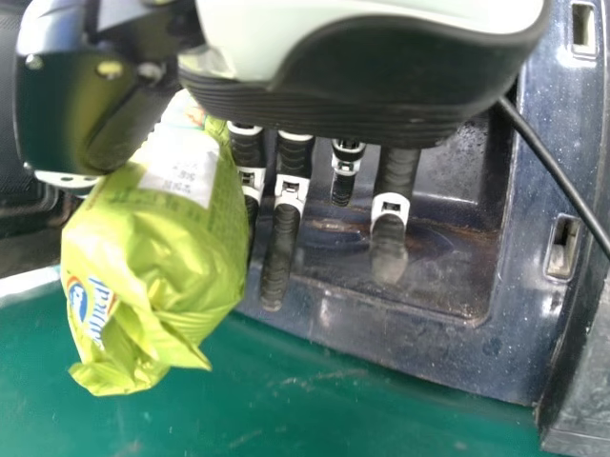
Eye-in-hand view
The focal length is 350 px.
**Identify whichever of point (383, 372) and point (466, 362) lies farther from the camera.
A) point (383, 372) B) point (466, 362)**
A) point (383, 372)

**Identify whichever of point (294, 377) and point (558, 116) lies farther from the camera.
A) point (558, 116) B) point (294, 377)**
B) point (294, 377)

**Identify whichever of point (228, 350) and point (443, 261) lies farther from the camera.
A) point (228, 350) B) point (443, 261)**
A) point (228, 350)

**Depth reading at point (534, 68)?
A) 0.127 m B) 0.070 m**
A) 0.127 m

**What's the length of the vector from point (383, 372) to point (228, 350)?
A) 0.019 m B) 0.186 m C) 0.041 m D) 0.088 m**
D) 0.088 m

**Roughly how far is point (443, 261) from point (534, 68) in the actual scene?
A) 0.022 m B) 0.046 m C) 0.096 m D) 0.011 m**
C) 0.096 m

